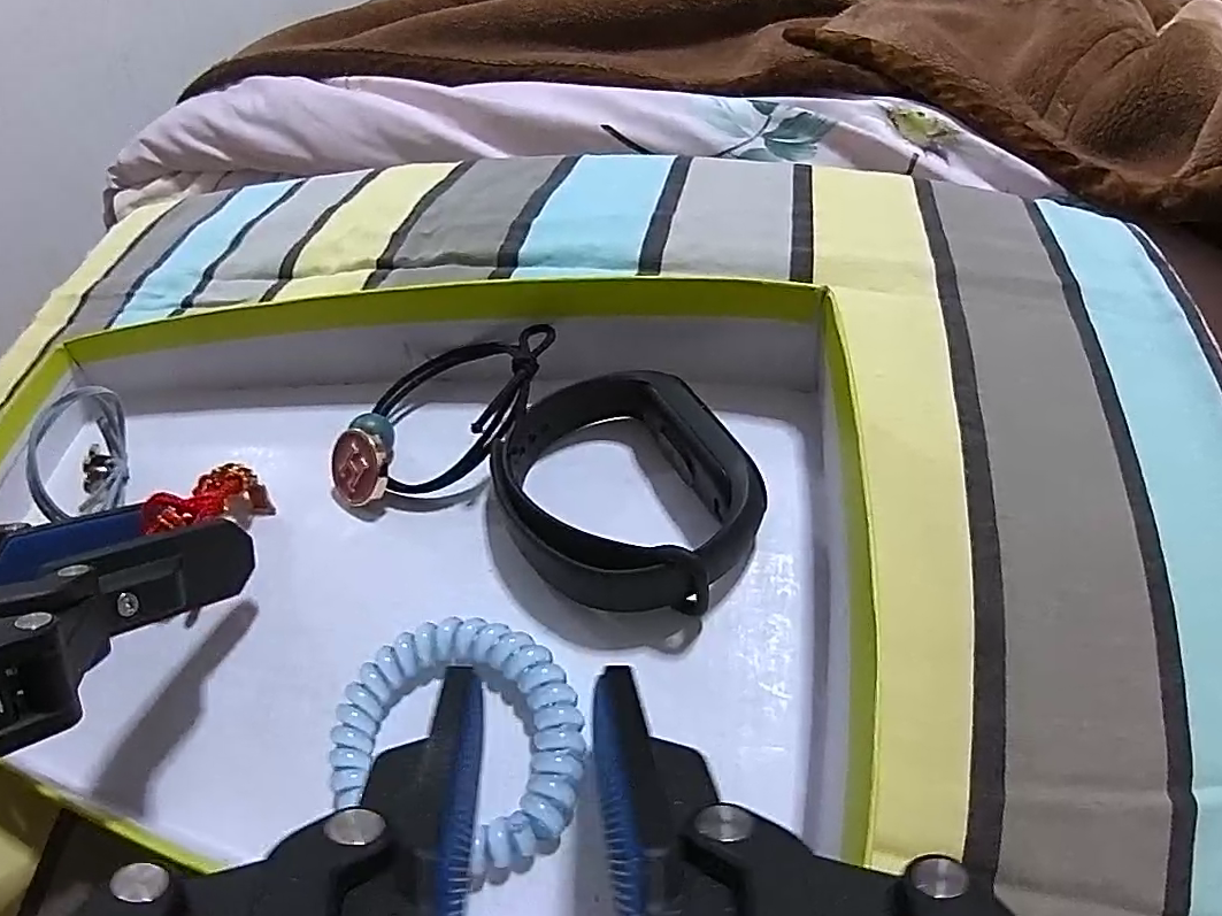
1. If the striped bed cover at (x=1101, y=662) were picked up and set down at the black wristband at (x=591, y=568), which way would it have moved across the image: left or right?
left
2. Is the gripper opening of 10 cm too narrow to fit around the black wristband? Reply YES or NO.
NO
